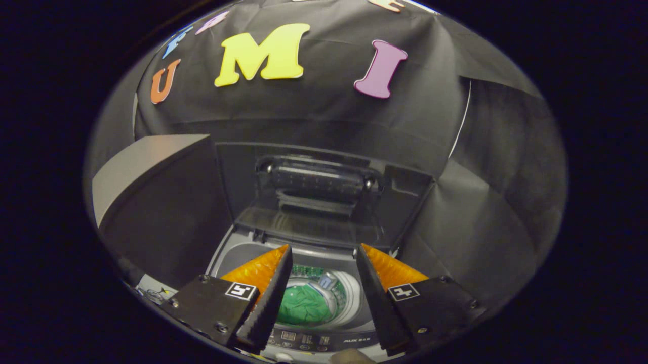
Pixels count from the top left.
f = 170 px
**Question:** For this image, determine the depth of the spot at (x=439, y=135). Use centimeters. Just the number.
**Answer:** 50.2

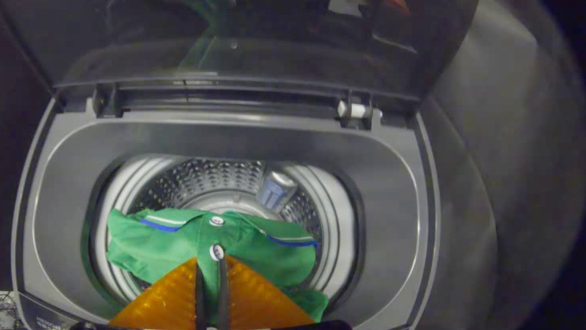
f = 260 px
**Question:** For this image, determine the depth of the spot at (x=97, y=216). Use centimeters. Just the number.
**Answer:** 19.2

